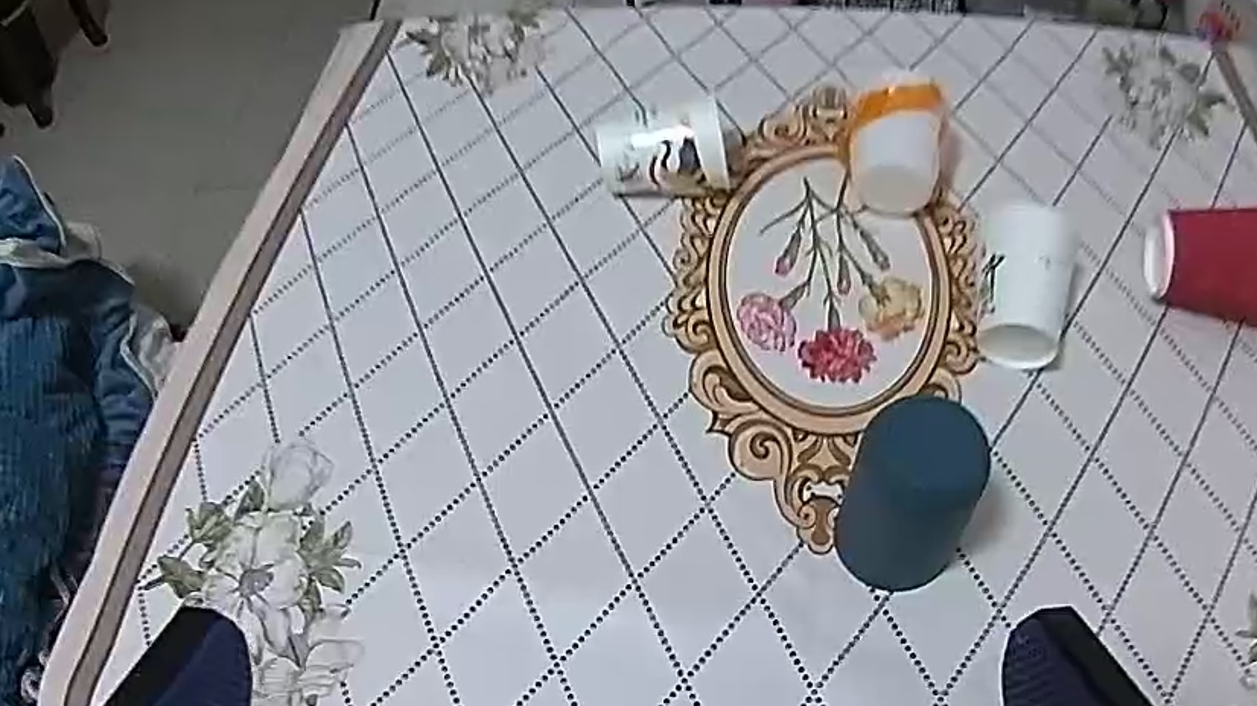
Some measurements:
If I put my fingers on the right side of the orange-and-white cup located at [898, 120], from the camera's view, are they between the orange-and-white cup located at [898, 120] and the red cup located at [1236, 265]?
yes
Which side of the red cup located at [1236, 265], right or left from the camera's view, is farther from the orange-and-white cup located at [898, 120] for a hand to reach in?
right
